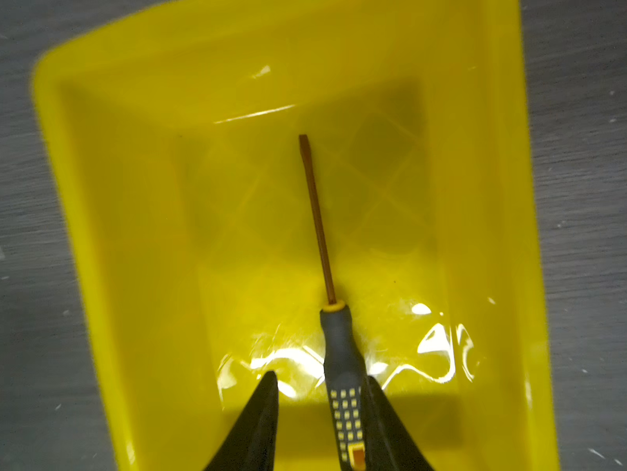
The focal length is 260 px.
- Depth of the point at (x=548, y=445) from the viewer, in meters? Digits only.
= 0.089
- The point at (x=419, y=433) — depth, in meters? Digits only.
= 0.172
- Give me the depth of the point at (x=588, y=219). (Unit: meters) Digits only.
= 0.144
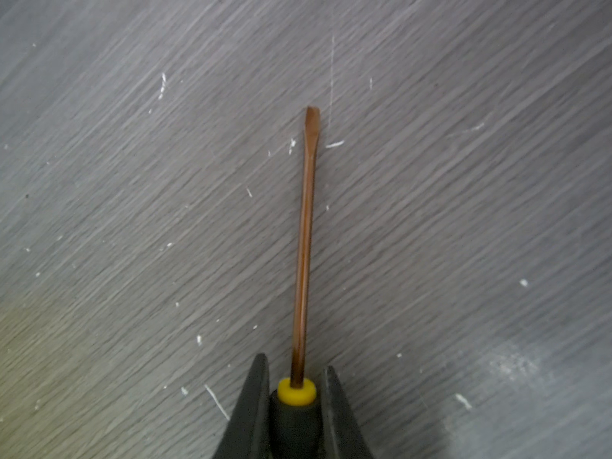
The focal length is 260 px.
- Depth of the point at (x=261, y=247) from the viewer, in meters? Digits only.
= 0.106
- The point at (x=363, y=186) — depth, in meters? Digits only.
= 0.098
- Give me the depth of the point at (x=142, y=433). (Unit: meters) Digits only.
= 0.114
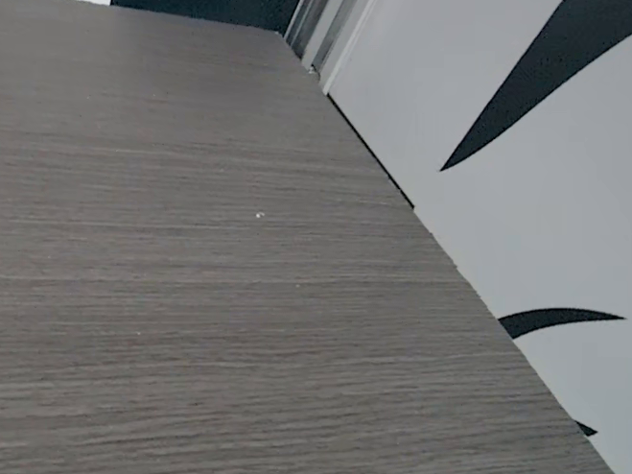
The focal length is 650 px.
- Depth of the point at (x=45, y=235) from the viewer, in meters? Digits only.
= 0.238
- The point at (x=411, y=25) — depth, in meters? Digits only.
= 0.482
- Give me the depth of the point at (x=174, y=154). (Unit: meters) Digits only.
= 0.325
